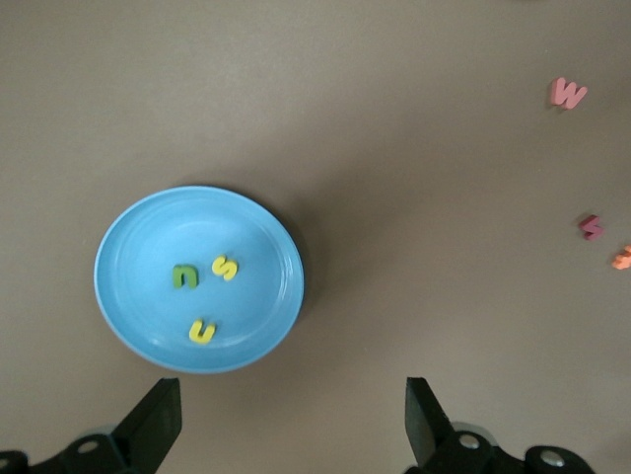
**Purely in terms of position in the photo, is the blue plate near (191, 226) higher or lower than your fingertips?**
Higher

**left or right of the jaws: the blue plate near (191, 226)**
Left

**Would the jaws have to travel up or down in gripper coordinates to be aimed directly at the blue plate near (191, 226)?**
Up

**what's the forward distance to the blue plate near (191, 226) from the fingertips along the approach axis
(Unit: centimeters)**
Around 21.4 centimeters

